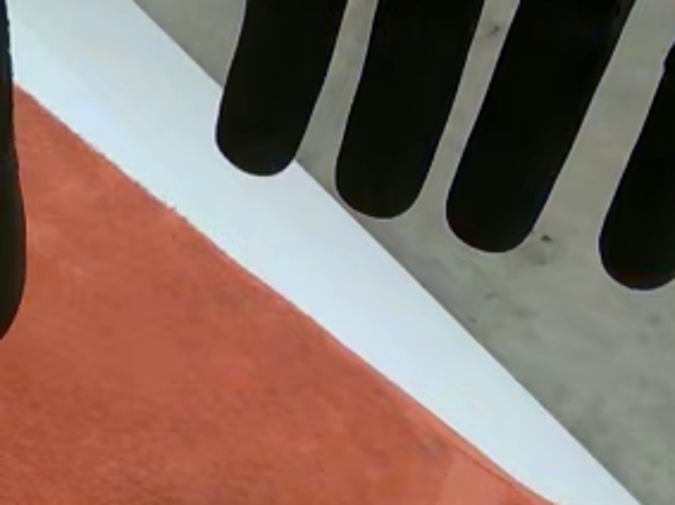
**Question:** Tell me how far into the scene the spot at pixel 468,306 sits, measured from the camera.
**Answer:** 61.3cm, roughly.

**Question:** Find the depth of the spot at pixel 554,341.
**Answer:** Estimated at 58.8cm.

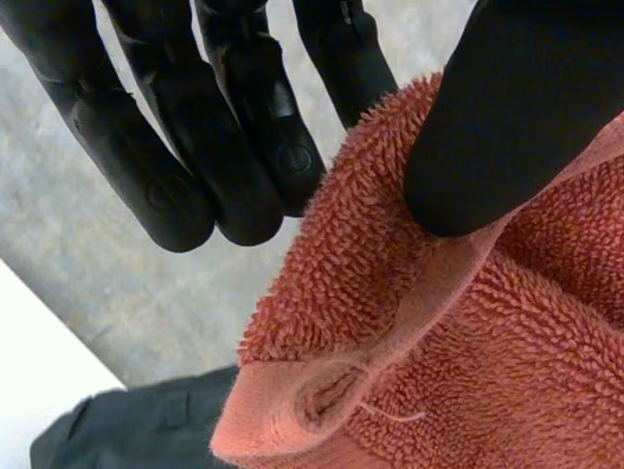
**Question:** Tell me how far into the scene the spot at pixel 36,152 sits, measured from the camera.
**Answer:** 55.0cm, roughly.

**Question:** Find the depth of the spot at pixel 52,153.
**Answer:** Estimated at 55.2cm.

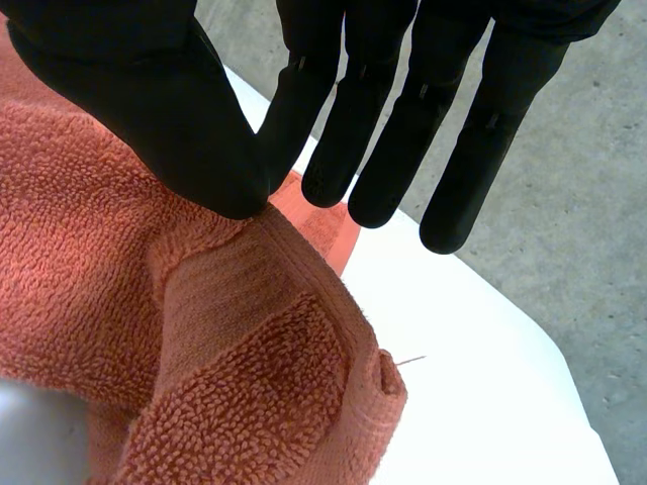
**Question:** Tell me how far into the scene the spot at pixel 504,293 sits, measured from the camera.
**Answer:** 53.4cm, roughly.

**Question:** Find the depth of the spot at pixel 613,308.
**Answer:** Estimated at 48.9cm.

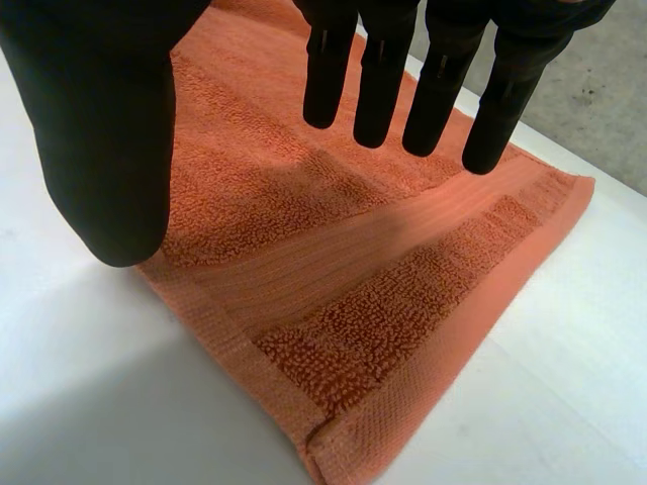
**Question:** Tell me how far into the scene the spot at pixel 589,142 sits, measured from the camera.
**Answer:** 56.8cm, roughly.

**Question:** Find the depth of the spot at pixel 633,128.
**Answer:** Estimated at 53.3cm.

